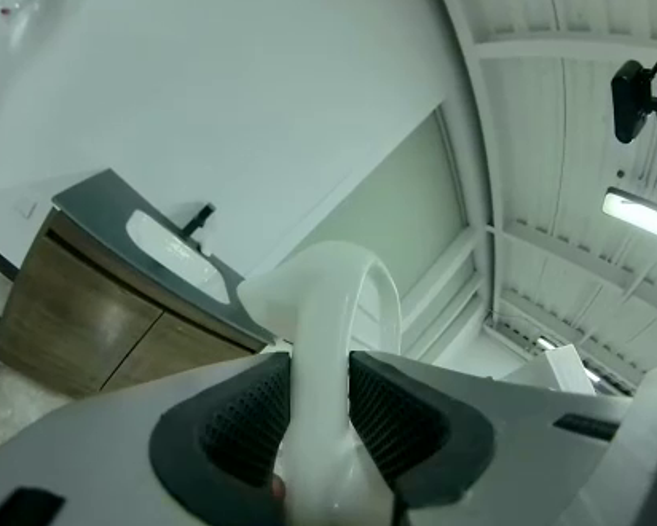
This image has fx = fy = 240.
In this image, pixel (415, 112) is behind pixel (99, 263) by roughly 83 centimeters.
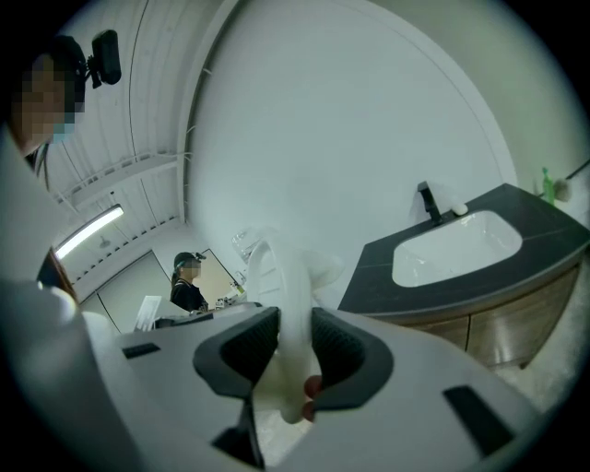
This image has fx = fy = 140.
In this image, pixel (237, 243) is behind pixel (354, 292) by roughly 60 centimeters.
